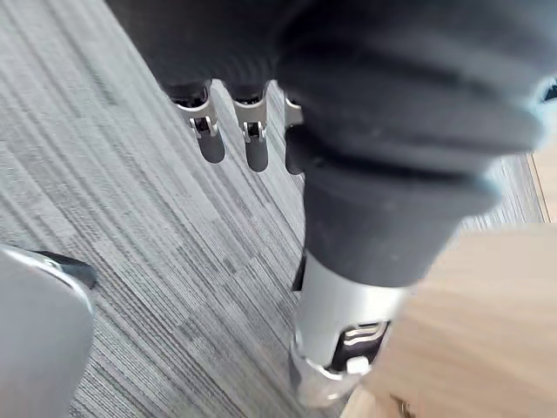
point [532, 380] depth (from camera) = 18.0 inches
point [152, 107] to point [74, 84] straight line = 5.5 inches
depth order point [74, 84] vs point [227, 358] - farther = point [227, 358]
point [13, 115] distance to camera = 17.8 inches
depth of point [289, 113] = 4.5 inches
